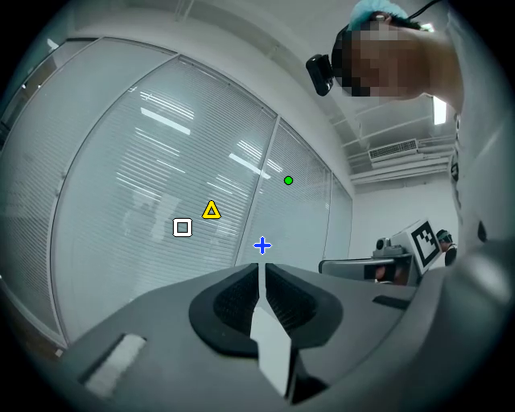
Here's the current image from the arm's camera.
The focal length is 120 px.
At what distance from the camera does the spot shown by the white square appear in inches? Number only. 21.7
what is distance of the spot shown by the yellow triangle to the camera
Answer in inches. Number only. 25.5
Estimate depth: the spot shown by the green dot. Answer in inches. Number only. 39.8
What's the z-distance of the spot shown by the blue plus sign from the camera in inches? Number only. 31.8
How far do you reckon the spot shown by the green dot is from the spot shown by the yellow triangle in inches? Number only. 26.6
